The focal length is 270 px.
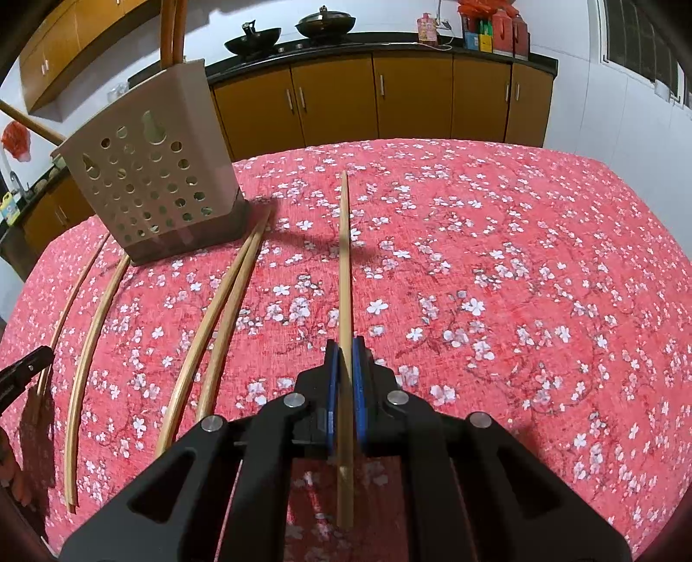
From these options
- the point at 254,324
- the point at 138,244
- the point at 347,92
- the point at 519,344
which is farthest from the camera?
the point at 347,92

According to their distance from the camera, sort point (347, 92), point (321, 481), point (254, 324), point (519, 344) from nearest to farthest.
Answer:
point (321, 481) → point (519, 344) → point (254, 324) → point (347, 92)

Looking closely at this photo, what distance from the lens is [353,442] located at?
100 mm

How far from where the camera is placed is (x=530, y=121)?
1120mm

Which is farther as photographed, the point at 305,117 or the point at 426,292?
the point at 305,117

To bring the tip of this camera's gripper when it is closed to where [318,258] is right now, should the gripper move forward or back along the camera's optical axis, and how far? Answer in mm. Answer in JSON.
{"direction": "forward", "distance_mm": 46}

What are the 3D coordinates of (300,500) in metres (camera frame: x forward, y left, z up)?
(0.084, 0.019, -0.094)

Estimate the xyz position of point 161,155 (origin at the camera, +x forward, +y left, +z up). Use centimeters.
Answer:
(13.4, 12.4, 8.5)

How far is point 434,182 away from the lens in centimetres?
22.9

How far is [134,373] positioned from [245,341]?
0.088 m

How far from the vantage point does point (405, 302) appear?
0.146m

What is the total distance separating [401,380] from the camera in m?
0.115

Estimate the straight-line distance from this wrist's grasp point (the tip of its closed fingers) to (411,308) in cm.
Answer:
4.3

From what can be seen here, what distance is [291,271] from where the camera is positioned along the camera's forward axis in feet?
0.558

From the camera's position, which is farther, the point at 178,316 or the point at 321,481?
the point at 178,316

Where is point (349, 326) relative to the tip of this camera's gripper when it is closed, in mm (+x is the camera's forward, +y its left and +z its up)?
(6, -1, 13)

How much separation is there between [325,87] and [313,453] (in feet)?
4.356

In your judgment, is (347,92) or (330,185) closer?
(330,185)

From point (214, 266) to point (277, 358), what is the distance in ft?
0.310

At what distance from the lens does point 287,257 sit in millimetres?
179

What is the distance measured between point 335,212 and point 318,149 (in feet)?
0.464

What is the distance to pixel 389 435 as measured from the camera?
67 mm

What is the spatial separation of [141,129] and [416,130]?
54.71 inches

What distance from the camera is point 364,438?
67mm

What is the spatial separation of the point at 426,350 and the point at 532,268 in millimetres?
101

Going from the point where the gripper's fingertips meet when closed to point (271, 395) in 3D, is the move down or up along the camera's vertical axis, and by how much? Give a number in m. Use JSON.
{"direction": "down", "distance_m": 0.019}

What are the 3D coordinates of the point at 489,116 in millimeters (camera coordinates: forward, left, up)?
(1130, -806, 921)
